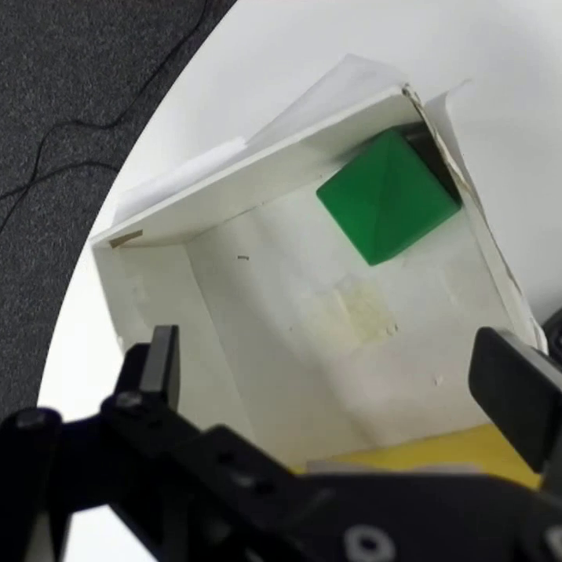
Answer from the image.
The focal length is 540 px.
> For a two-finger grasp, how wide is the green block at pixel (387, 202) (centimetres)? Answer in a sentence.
A grasp on the green block at pixel (387, 202) requires a jaw opening of about 4.9 centimetres.
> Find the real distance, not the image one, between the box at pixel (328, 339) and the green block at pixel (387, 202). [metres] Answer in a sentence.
Measured point to point, the box at pixel (328, 339) and the green block at pixel (387, 202) are 0.106 metres apart.
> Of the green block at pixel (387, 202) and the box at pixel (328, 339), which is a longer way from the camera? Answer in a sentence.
Of the green block at pixel (387, 202) and the box at pixel (328, 339), the camera is farther from the box.
